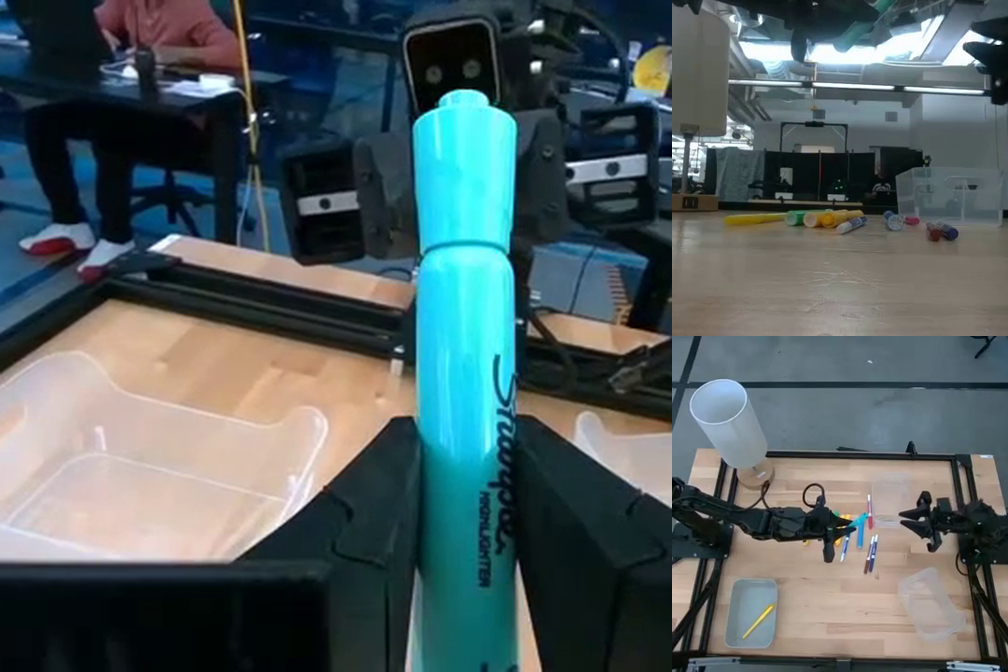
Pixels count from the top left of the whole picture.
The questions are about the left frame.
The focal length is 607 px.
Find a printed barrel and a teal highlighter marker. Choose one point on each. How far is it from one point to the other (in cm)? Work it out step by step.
Printed barrel: at (474, 505), depth ≈ 9.1 cm
Teal highlighter marker: at (460, 280), depth ≈ 9.7 cm
Offset in the image plane ≈ 3.4 cm
Depth offset = 9.7 − 9.1 = 0.6 cm
Straight-line distance = √(offset in the image plane² + depth offset²) = √(3.4² + 0.6²) = 3.5 cm
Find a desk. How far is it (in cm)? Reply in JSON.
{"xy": [191, 94], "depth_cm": 185.9}
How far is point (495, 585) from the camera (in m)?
0.090
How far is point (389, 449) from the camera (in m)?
0.090
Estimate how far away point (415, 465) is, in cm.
8.6
